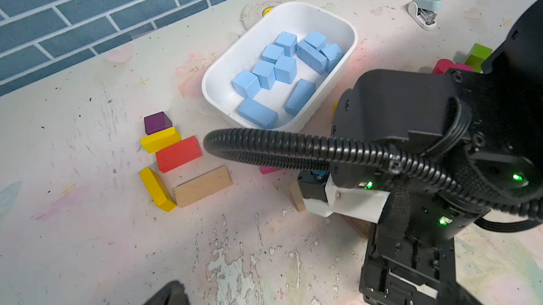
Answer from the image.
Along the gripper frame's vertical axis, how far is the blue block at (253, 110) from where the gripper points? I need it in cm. down: 5.8 cm
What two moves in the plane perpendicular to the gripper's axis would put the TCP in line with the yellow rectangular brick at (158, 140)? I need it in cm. left: 22.4 cm, down: 8.8 cm
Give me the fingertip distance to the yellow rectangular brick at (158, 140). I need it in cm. 36.6 cm
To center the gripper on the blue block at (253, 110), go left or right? left
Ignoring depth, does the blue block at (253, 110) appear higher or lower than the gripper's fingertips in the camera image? higher
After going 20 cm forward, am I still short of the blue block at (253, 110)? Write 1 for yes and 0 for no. 1
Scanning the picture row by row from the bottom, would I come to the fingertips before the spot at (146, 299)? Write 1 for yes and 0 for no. 0
